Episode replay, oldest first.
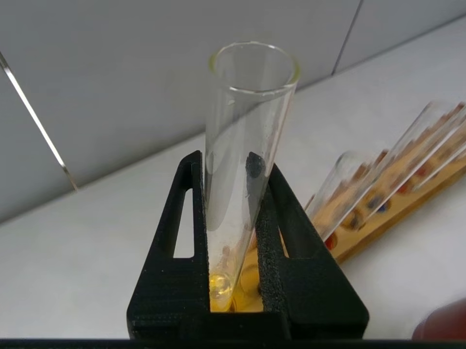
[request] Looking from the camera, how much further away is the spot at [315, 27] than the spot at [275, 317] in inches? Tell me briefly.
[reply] The spot at [315, 27] sits 13.3 inches further back.
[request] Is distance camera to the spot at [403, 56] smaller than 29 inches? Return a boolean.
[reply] true
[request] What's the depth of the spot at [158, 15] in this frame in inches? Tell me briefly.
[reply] That's 10.7 inches.
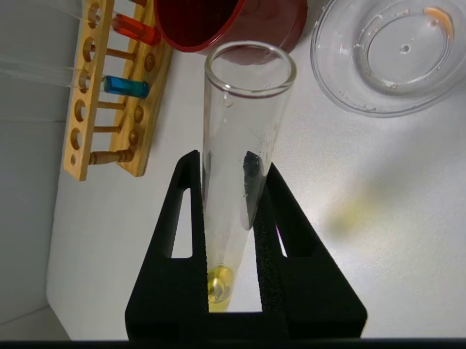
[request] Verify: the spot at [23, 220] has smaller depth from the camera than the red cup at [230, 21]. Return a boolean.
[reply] false
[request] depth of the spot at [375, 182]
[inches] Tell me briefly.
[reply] Depth: 9.1 inches.
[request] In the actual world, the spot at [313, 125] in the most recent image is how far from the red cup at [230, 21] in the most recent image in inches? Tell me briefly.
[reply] Roughly 4.3 inches in a straight line.
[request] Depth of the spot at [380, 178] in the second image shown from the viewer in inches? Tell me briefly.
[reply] 9.0 inches from the camera.
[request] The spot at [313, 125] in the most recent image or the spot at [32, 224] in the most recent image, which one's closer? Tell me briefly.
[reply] It looks like the spot at [313, 125] in the most recent image is nearer.
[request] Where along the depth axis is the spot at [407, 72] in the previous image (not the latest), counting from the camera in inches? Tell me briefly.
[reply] Looks like 20.3 inches.
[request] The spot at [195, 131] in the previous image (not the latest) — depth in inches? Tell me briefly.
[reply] That's 16.2 inches.
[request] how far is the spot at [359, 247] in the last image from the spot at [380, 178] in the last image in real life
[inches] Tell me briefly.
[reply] It's about 2.1 inches.
